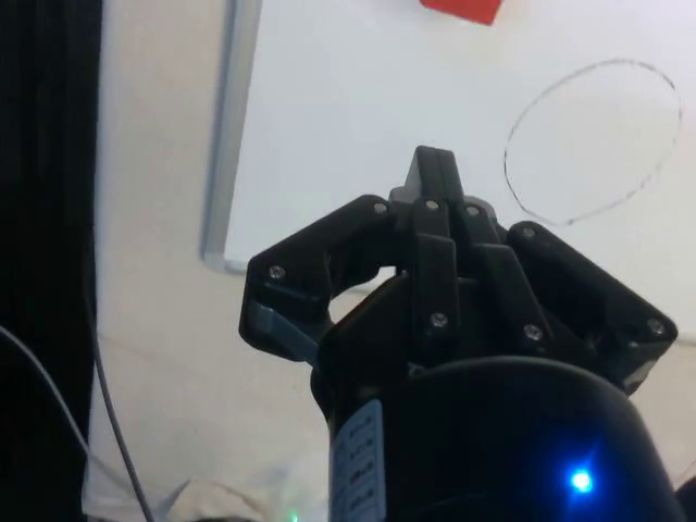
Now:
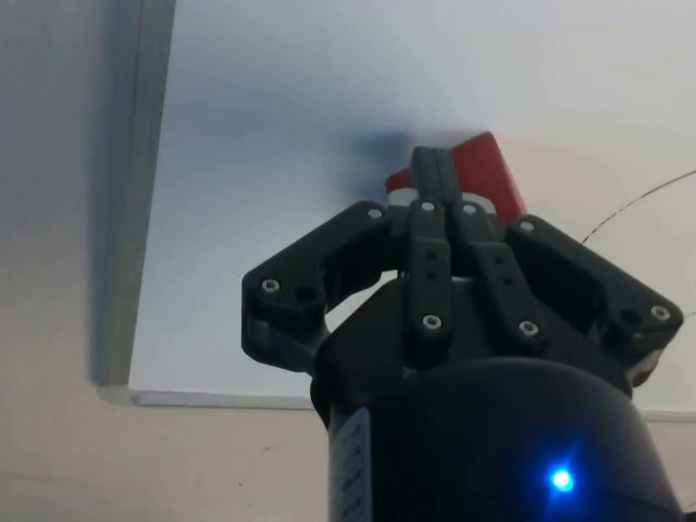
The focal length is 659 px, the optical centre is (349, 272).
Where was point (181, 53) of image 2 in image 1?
out of view
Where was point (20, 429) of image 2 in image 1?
[147, 298]
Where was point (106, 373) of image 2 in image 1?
[210, 243]
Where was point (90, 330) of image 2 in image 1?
[205, 202]
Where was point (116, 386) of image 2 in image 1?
[216, 256]
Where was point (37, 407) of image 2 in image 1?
[162, 276]
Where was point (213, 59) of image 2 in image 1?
out of view
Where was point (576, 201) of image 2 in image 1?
[504, 100]
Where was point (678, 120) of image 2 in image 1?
[554, 39]
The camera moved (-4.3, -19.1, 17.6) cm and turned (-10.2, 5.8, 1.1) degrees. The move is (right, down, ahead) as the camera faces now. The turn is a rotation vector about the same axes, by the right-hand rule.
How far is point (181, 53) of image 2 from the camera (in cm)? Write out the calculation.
In image 1: out of view, so can't triangulate
Estimated depth ≈ 23.5 cm
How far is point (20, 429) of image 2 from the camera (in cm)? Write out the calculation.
In image 1: (147, 298)
Lens distortion: small
Corrected for the turn = (147, 298) rotated by (10.2, -5.8, -1.1) degrees = (69, 183)
Disparity in y = 183 − 429 = -246 px
Pixels from centre = 183 − 272 = -89 px
Depth = (focal length × move down − pixels from centre × move ahead) ÷ disparity = (659 × (-19.1) − (-89) × 17.6) ÷ (-246) = (-12586.9 − (-1566.4)) ÷ (-246) = -11020.5 ÷ (-246) = 44.8 cm
